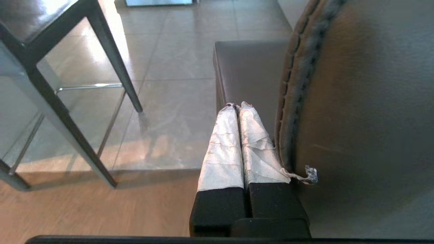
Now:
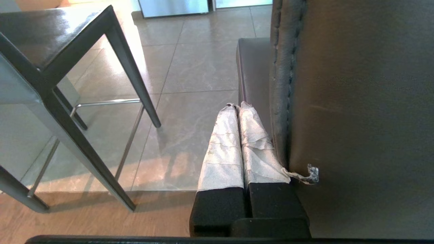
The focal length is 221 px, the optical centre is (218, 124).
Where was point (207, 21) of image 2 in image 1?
[190, 12]
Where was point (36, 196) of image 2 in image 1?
[18, 174]
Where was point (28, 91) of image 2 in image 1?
[13, 64]
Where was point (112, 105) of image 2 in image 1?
[94, 90]
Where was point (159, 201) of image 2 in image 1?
[140, 179]
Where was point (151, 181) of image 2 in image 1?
[132, 161]
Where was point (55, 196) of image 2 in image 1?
[36, 175]
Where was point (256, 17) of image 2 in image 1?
[238, 10]
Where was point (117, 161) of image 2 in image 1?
[98, 143]
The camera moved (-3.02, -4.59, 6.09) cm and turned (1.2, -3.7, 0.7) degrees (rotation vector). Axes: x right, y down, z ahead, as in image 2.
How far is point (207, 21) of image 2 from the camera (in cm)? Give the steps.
In image 1: (190, 12)
Lens distortion: small
Without the rotation = (190, 12) rotated by (-1.2, 3.7, -0.7) degrees = (203, 19)
Shift in x = 203 - 207 = -4 px, too small to triangulate
Depth ~ 164.5 cm
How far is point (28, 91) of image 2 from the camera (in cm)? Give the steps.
In image 1: (13, 64)
Lens distortion: small
Without the rotation = (13, 64) rotated by (-1.2, 3.7, -0.7) degrees = (38, 74)
Shift in y = 74 - 91 = -17 px
Pixels from centre = 74 - 124 = -50 px
Depth = (focal length * move down - pixels from centre * move ahead) / shift = (221 * (-4.59) - (-50) * 6.09) / (-17) = (-1014.39 - (-304.5)) / (-17) = -709.89 / (-17) = 41.8 cm
